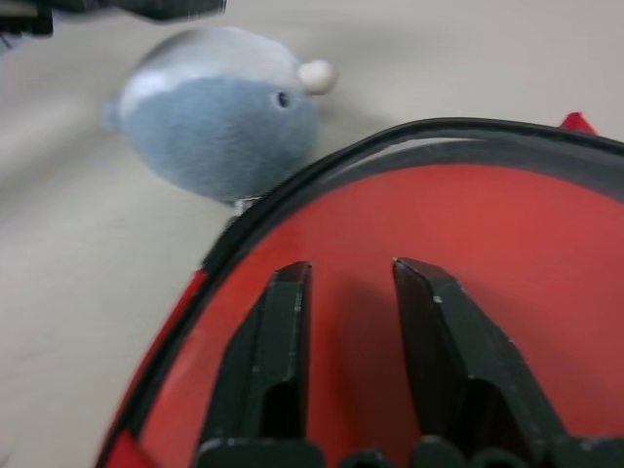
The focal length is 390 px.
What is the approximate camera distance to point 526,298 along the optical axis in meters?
0.10

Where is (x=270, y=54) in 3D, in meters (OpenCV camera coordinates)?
(-0.015, -0.072, 0.153)

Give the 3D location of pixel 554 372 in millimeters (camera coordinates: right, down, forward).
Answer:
(57, 32, 88)

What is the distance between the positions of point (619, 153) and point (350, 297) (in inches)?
4.51

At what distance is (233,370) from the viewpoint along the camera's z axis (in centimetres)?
6.3

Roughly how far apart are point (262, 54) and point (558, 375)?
142 mm

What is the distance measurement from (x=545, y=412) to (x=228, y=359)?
0.05m

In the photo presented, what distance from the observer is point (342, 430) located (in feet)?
0.25

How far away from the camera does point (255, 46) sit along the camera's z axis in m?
0.15

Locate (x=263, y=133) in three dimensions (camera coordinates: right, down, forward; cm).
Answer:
(-1.7, -3.9, 15.0)

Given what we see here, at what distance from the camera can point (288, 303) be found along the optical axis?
74 millimetres

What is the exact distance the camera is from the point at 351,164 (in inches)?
5.42

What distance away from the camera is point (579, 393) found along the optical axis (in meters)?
0.09

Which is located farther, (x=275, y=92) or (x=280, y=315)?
(x=275, y=92)

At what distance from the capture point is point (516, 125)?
0.462 feet

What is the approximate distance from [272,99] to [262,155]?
22mm

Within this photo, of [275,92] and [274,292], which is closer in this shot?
[274,292]

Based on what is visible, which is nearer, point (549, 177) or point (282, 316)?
point (282, 316)

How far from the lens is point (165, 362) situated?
0.10 meters

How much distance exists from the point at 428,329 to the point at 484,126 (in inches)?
4.01
